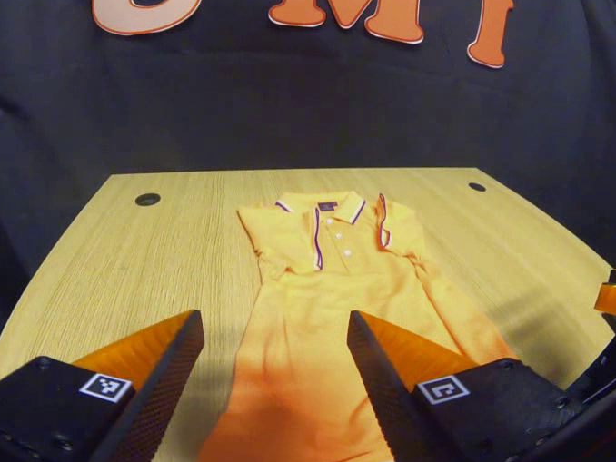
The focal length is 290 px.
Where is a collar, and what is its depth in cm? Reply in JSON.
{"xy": [298, 202], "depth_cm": 53.4}
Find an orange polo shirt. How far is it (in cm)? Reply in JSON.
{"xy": [338, 245], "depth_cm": 43.5}
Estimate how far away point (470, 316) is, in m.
0.280
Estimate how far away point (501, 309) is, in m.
0.288
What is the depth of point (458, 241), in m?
0.438
